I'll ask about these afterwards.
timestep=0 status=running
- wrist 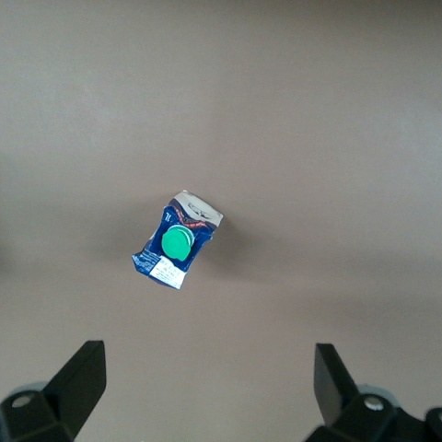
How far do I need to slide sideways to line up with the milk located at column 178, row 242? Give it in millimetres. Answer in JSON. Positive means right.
{"right_mm": -48}
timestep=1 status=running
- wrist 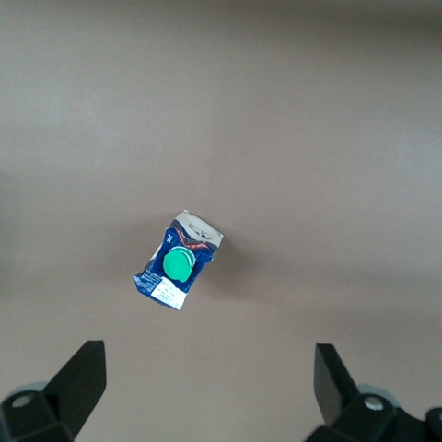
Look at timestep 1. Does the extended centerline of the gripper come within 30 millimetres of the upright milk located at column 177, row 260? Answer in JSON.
{"estimate": false}
